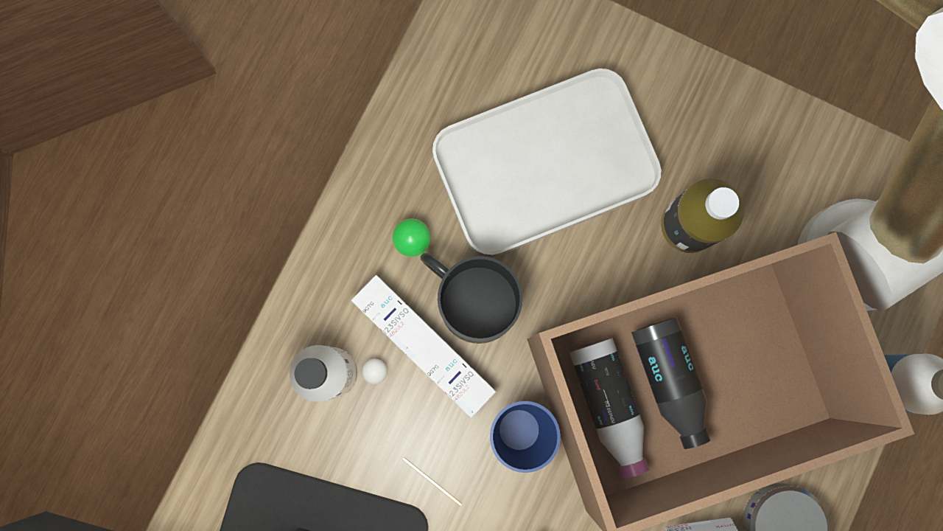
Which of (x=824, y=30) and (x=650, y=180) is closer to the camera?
(x=650, y=180)

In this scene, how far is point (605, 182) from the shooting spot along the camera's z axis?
3.352ft

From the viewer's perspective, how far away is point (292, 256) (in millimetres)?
1013

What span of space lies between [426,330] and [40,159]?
1104 millimetres

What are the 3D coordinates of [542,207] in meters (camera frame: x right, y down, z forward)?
(0.081, -0.066, 1.018)

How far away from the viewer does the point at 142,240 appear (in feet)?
5.523

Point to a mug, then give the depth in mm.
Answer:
(477,297), 1005 mm

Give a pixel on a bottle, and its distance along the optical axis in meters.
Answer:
(673,380), 0.945 meters

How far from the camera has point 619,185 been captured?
102.1cm

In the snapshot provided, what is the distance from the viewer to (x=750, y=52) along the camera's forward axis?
173.2 centimetres

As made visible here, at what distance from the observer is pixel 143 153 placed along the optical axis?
170.3 cm

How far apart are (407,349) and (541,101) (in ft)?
1.071

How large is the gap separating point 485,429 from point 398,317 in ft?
0.524

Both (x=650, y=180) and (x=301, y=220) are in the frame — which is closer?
(x=650, y=180)

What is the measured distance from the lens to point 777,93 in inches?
40.87

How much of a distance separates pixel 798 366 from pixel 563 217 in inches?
12.27

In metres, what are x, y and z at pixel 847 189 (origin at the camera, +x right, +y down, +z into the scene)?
(0.434, -0.088, 1.025)

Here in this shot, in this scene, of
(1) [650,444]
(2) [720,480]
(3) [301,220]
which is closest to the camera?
(2) [720,480]

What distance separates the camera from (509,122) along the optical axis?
102.9 centimetres
